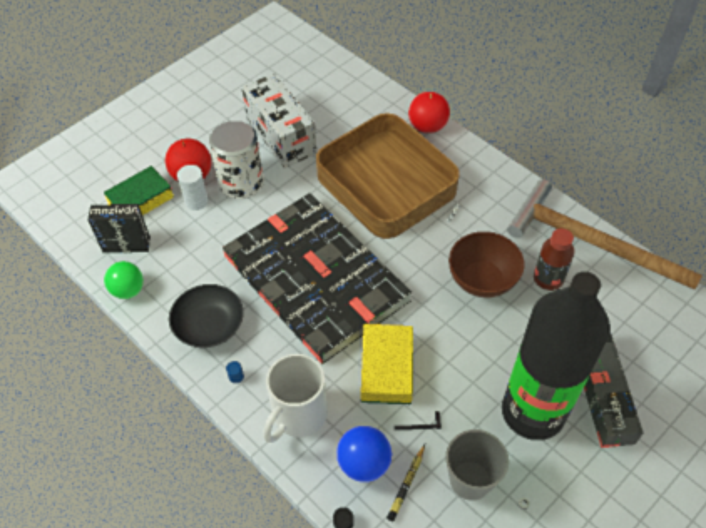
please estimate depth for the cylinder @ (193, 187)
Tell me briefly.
I'd estimate 49.7 in.
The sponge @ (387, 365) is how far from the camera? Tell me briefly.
43.3 in, roughly.
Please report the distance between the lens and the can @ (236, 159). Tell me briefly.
About 48.7 in from the camera.
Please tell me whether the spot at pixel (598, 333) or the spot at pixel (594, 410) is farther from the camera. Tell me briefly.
The spot at pixel (594, 410), by depth.
